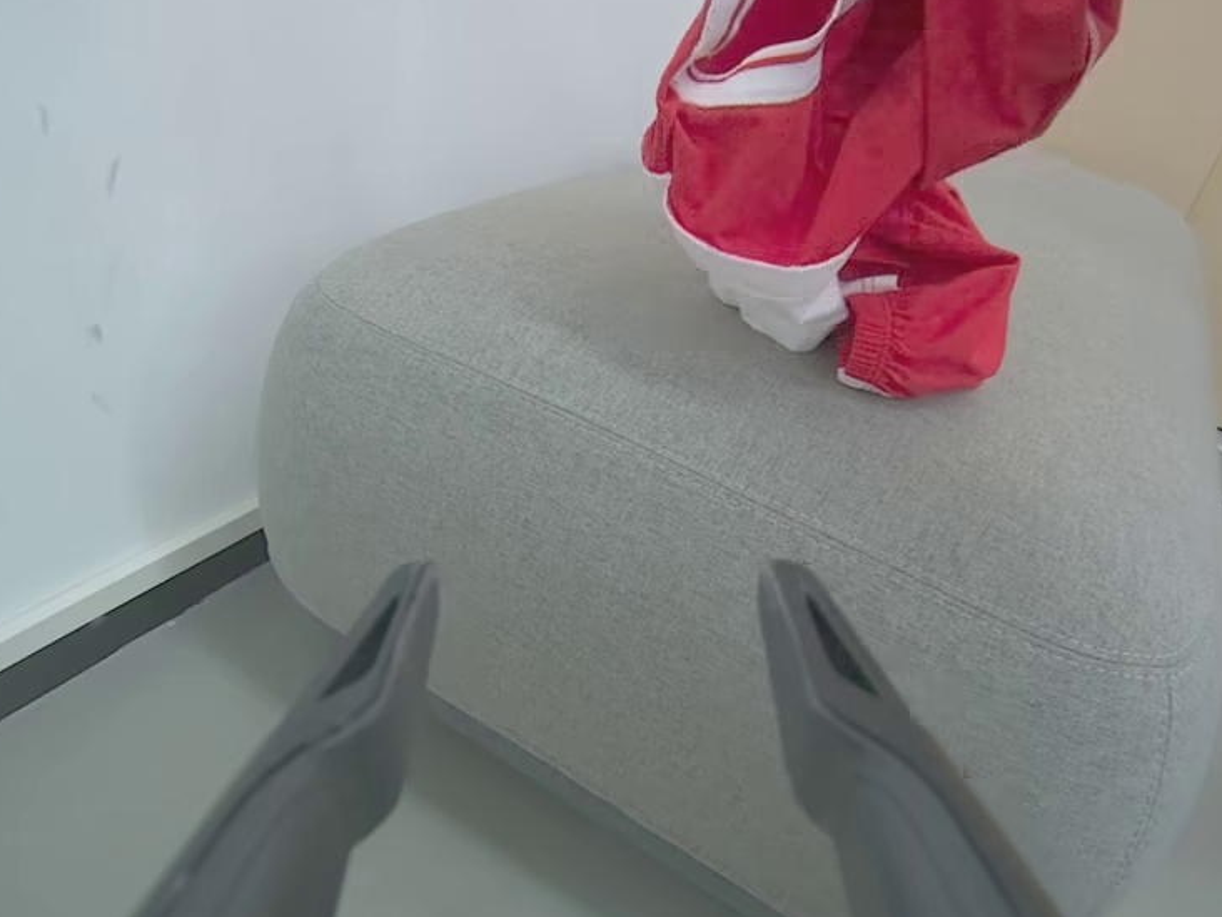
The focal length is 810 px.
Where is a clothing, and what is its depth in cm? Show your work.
Position in the image: (882, 59)
Edges: (680, 46), (994, 155)
Size in the image = √((994 − 680)² + (155 − 46)²) = 332 px
Real size ≈ 14.2 cm
Distance = focal length × real size / size in the image = 810 × 14.2 / 332 = 34.6 cm
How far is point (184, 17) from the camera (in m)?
0.460
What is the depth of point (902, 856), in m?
0.085
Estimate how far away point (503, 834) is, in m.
0.565
